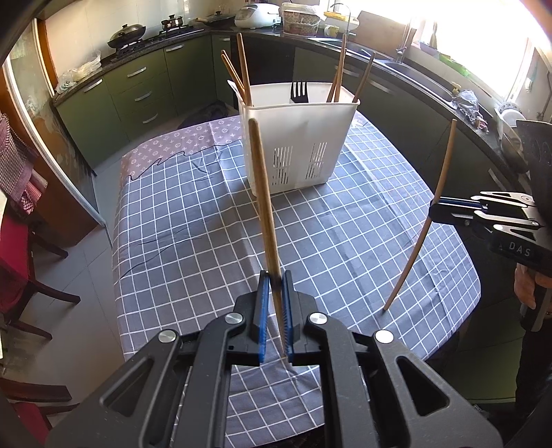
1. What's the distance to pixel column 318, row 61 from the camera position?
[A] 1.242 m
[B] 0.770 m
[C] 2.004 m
B
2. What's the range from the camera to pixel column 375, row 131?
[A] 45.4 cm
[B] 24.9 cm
A
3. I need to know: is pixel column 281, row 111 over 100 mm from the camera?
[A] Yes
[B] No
A
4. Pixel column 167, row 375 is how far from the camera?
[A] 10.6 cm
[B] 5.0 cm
B
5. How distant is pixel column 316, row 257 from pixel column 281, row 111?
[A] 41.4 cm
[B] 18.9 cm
B
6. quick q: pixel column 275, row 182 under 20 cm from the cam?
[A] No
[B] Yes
A
